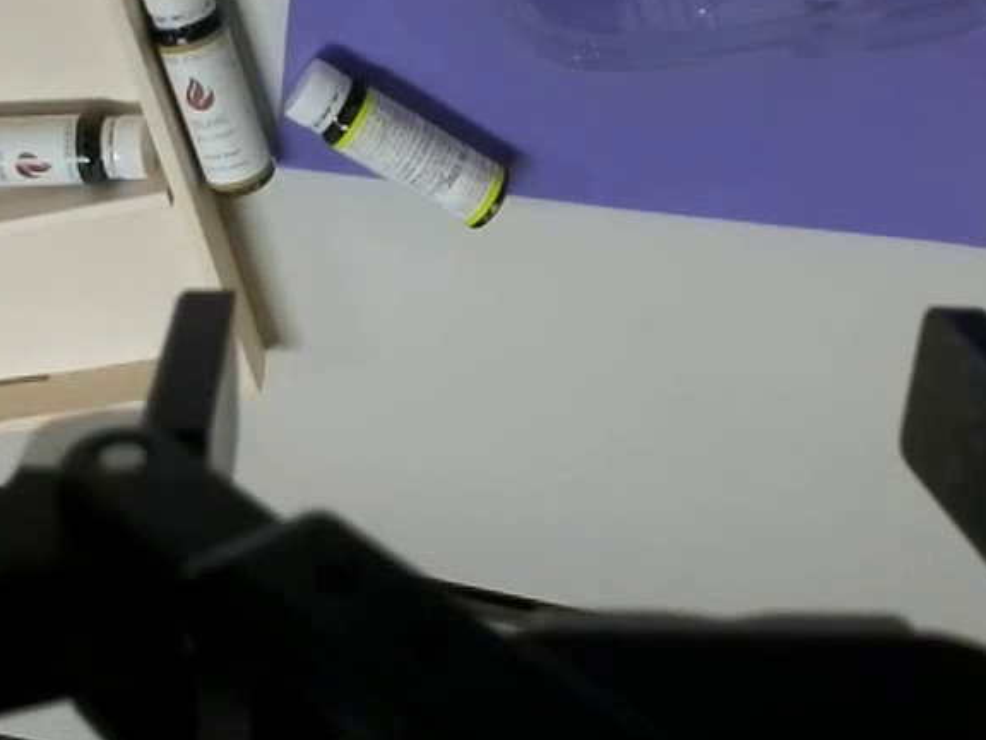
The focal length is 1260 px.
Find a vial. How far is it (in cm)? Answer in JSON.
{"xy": [365, 124], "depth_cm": 40.8}
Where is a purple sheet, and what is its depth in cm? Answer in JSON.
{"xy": [882, 141], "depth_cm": 42.7}
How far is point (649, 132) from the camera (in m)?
0.43
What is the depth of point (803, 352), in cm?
48.0
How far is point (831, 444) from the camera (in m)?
0.50
